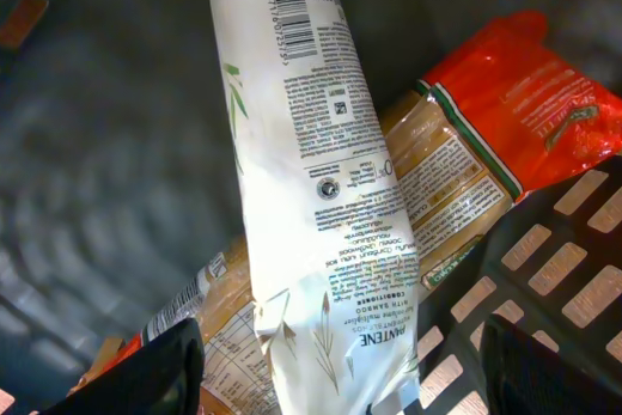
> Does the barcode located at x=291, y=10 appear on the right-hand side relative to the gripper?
nope
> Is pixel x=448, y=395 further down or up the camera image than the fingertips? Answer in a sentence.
In the camera image, pixel x=448, y=395 appears further down.
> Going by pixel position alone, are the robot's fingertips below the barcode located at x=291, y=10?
Yep.
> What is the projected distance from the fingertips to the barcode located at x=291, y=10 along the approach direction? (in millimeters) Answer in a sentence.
Looking down the gripper's axis, the fingertips are behind the barcode located at x=291, y=10 by 79 millimeters.
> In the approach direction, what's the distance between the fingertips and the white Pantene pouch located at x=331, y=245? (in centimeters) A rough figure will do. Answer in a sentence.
Along where the gripper points, the separation between its tips and the white Pantene pouch located at x=331, y=245 is 5 centimeters.
